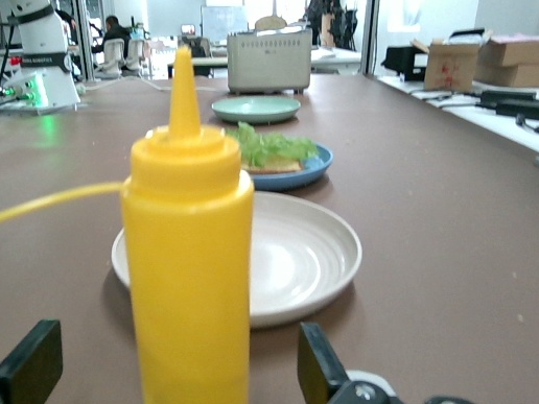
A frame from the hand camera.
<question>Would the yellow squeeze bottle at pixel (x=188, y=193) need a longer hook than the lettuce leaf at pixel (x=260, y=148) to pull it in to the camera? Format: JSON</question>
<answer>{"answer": "no"}</answer>
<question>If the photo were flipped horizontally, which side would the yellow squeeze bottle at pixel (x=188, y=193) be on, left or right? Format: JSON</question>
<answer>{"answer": "right"}</answer>
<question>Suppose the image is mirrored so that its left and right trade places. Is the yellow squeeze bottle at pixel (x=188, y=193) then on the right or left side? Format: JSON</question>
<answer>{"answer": "right"}</answer>
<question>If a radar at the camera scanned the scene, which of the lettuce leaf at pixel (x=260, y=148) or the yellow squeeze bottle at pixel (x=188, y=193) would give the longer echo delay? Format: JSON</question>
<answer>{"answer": "the lettuce leaf"}</answer>
